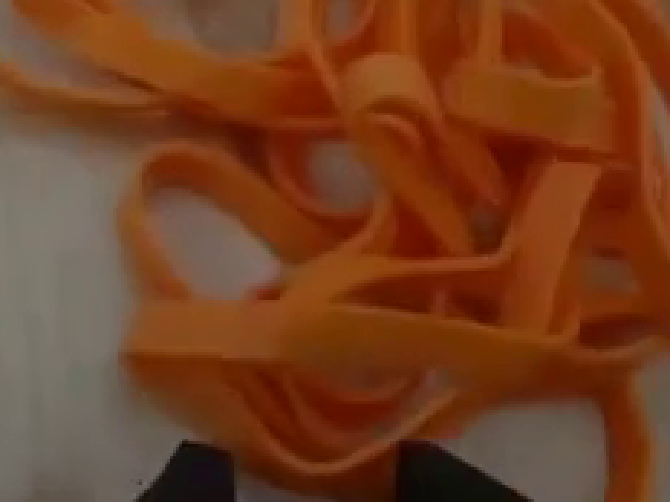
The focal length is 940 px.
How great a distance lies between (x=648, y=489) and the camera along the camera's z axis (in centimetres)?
12.1

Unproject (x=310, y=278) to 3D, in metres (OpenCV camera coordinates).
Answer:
(-0.003, 0.003, 0.103)

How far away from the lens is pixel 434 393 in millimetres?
110

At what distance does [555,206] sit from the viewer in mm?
113

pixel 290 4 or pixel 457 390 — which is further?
pixel 290 4

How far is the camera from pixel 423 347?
0.335 ft

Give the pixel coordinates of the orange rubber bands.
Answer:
(423, 137)

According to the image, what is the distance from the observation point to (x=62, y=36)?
0.122 meters

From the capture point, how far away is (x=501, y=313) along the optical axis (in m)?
0.110

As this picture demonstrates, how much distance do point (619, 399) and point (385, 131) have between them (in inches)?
1.89

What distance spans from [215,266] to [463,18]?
47 mm

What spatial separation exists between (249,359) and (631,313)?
4.9 cm

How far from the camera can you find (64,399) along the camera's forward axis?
0.350 feet

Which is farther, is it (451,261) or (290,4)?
(290,4)

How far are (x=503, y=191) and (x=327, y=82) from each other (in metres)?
0.025

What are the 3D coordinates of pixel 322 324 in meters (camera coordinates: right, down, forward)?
(-0.002, 0.008, 0.098)

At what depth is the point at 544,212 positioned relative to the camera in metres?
0.113
